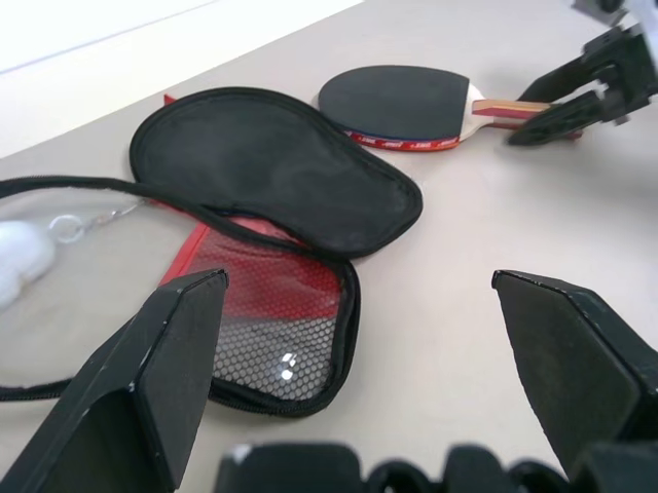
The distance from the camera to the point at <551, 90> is 364 millimetres.
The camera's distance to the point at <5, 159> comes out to 361 millimetres.
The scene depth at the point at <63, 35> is 431 millimetres.
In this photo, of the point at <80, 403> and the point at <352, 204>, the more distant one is the point at <352, 204>.
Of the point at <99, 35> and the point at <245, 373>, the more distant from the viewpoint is the point at <99, 35>.
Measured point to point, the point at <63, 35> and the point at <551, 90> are 501 millimetres apart.
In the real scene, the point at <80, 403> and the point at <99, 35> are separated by 521 millimetres, point to point.
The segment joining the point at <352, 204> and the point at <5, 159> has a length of 318 millimetres.
